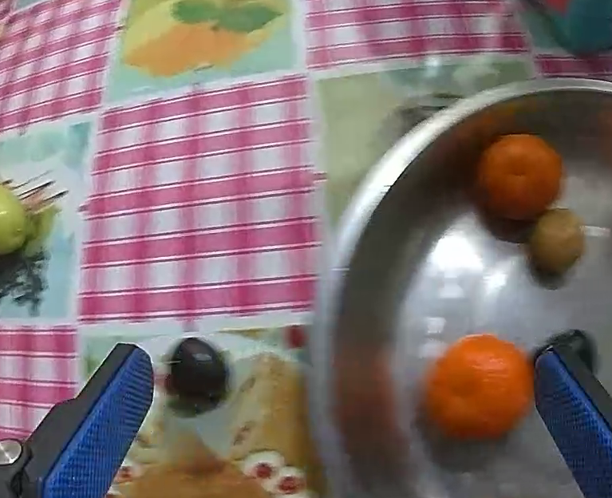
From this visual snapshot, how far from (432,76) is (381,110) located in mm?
34

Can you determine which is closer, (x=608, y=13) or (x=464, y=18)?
(x=608, y=13)

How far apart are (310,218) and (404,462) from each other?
0.11 metres

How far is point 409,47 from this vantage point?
0.24m

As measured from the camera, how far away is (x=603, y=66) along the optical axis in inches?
8.80

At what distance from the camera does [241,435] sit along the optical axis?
0.647 ft

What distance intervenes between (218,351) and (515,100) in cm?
16.3

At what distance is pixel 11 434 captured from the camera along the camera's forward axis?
8.34 inches

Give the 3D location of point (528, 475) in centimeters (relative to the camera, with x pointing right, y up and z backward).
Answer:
(8.9, -9.5, -17.2)

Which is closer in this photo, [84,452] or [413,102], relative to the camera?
[84,452]

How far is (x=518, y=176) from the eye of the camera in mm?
182

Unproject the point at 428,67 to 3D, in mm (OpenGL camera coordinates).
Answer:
(63, 94, -237)

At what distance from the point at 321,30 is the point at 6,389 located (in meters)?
0.26

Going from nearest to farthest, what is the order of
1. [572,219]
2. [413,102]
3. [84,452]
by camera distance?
1. [84,452]
2. [572,219]
3. [413,102]

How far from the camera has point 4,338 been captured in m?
0.23

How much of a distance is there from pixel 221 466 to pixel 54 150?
199 mm

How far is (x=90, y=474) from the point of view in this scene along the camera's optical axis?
7.9 centimetres

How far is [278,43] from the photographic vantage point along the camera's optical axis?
256 millimetres

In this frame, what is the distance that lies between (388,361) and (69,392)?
15.3cm

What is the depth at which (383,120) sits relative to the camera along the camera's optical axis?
23.2 centimetres

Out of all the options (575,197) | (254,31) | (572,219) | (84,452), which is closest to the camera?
(84,452)

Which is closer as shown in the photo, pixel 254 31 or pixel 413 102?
pixel 413 102

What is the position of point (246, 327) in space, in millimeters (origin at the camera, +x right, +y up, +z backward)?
(-26, -34, -211)
